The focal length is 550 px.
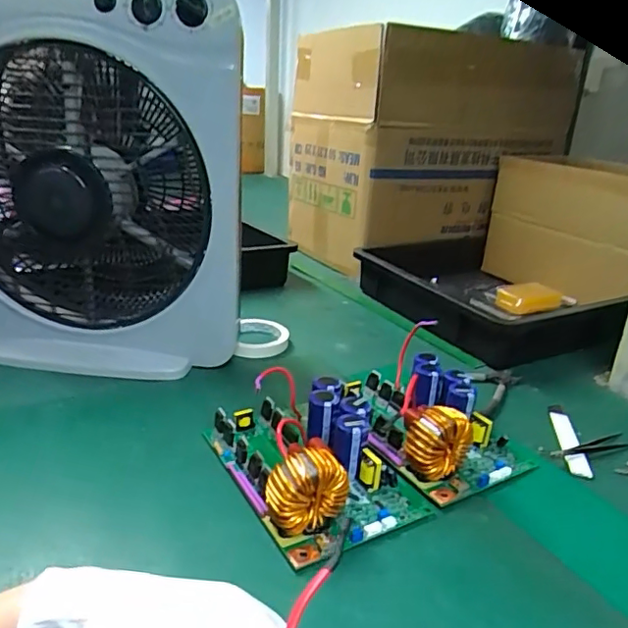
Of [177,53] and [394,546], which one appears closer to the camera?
[394,546]

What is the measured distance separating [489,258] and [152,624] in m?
1.034

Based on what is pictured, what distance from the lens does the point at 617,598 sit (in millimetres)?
410

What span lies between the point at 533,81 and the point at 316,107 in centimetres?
41.3

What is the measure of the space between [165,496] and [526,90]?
0.975m

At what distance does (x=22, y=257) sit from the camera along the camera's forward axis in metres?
0.658

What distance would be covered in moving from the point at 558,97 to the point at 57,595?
1154 mm

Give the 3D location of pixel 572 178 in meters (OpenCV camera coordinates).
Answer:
(0.441, -0.232, 0.943)

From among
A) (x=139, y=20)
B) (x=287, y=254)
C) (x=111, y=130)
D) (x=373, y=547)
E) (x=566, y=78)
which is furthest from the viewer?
(x=566, y=78)

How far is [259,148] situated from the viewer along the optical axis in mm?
2265

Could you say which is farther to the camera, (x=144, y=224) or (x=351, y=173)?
(x=351, y=173)

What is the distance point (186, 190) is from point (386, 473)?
366 mm

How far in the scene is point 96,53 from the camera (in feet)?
1.799

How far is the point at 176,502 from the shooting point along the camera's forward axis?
1.596 ft

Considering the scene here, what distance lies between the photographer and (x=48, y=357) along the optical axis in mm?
676

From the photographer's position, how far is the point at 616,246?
3.116ft

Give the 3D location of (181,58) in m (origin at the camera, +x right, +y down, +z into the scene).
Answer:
(-0.131, -0.251, 0.543)

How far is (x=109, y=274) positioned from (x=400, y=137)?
59.7 centimetres

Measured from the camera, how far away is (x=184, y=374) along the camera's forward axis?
68.6 centimetres

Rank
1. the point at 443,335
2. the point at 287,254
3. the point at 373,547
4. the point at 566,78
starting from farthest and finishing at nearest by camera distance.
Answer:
the point at 566,78 > the point at 287,254 > the point at 443,335 > the point at 373,547

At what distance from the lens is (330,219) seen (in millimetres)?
1096

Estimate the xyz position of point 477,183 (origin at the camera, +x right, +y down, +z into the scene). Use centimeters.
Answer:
(31.9, -25.6, 107.9)

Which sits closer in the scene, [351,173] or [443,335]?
[443,335]
